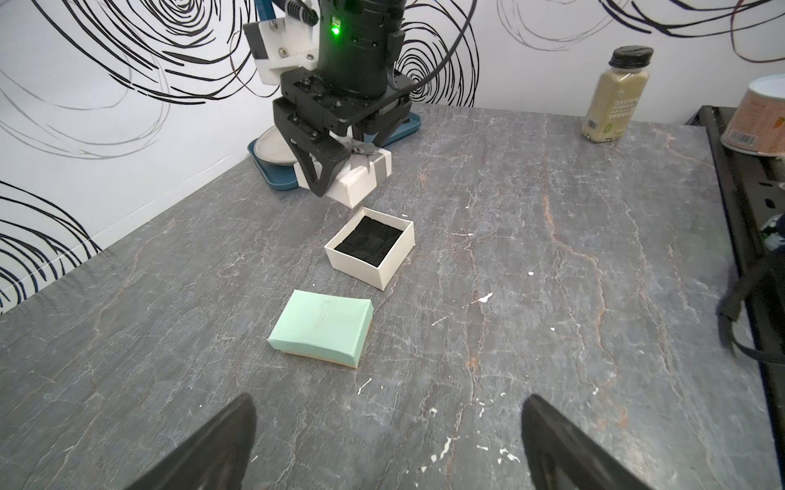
Depth reading at the white box at (x=377, y=276)? Answer in cm. Reply in plain English. -> The camera sees the white box at (x=377, y=276) at a depth of 28.2 cm.
What's the left-right separation from the fingertips to the white box at (x=377, y=276)? Answer in cm. Reply in plain English. -> The lateral move that lines the hand up with the white box at (x=377, y=276) is 1.3 cm left.
